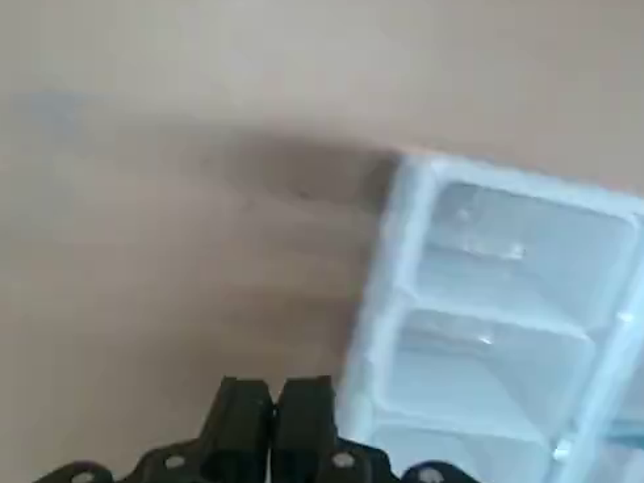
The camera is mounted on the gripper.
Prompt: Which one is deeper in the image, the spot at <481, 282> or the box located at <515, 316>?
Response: The spot at <481, 282>.

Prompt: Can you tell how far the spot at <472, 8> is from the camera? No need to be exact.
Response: About 27cm.

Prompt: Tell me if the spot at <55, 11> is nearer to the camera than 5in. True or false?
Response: False.

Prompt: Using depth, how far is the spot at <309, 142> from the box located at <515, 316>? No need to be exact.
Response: About 14cm.

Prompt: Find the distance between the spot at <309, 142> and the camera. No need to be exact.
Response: About 29cm.

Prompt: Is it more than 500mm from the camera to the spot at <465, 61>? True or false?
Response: False.

